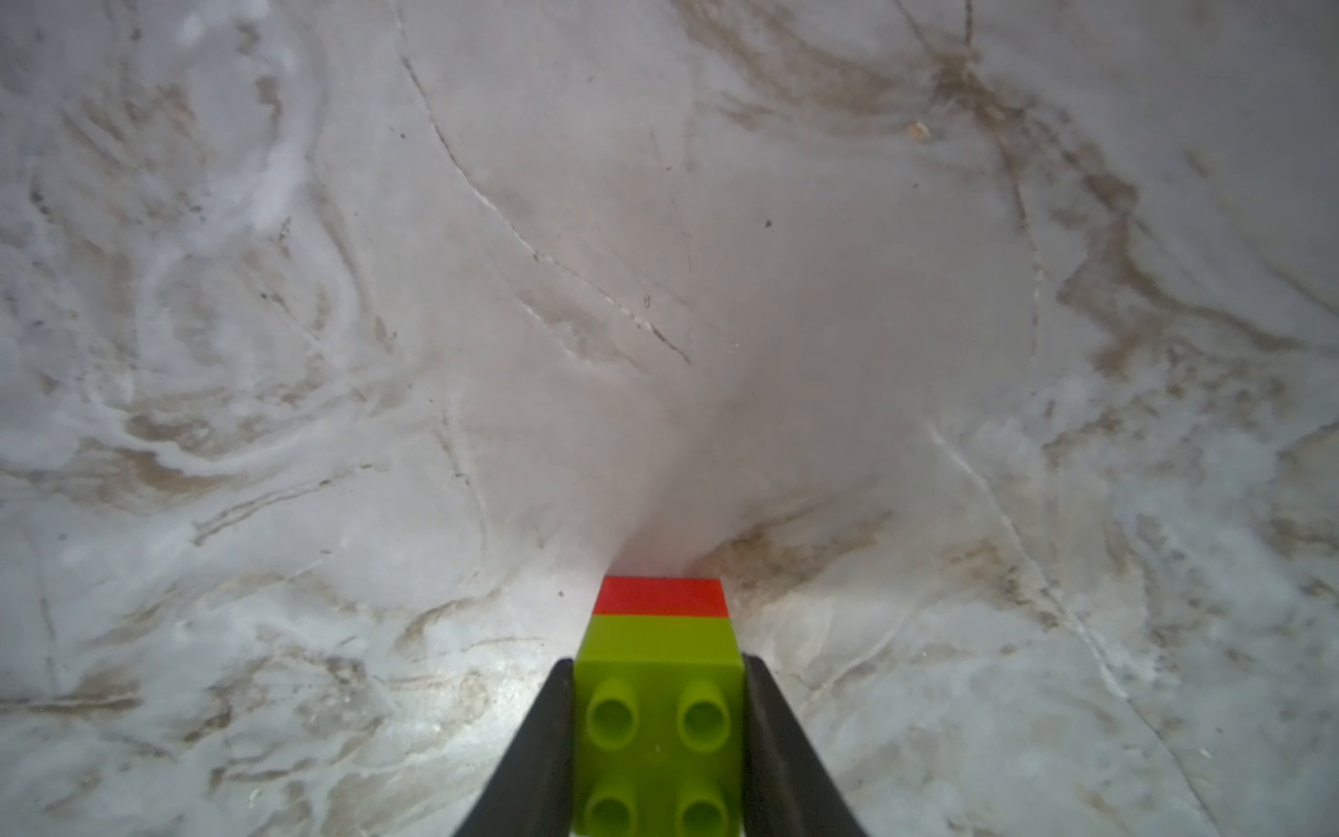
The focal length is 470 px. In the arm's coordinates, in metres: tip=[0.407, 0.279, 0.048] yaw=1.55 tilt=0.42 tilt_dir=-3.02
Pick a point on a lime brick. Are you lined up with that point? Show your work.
Lime brick: at (657, 672)
Where the gripper would land: (662, 683)
Gap right in the image ~ 0.000 m
Gap up in the image ~ 0.009 m
Image right, in the arm's axes = (cos(yaw), sin(yaw)) = (cos(1.55), sin(1.55)) = (0.021, 1.000)
Image up, in the arm's axes = (-sin(yaw), cos(yaw)) = (-1.000, 0.021)
Move = gap right * image right + gap up * image up = 0.000 * (0.021, 1.000) + 0.009 * (-1.000, 0.021) = (-0.009, 0.000) m
Goal = tip + move = (0.407, 0.279) + (-0.009, 0.000) = (0.398, 0.279) m
Length of the move = sqrt((-0.009)**2 + 0.000**2) = 0.009 m
Lined up (within 0.02 m)? 0.009 < 0.02, so yes
